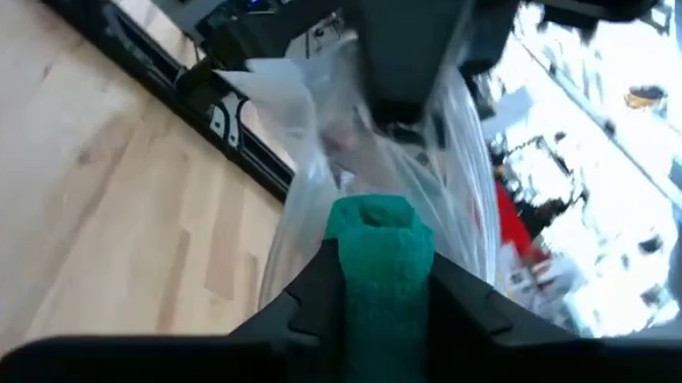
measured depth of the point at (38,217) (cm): 29.5
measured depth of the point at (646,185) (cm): 330.2
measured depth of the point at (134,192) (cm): 38.4
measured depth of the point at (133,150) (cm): 40.6
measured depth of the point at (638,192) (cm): 332.4
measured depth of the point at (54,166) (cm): 32.3
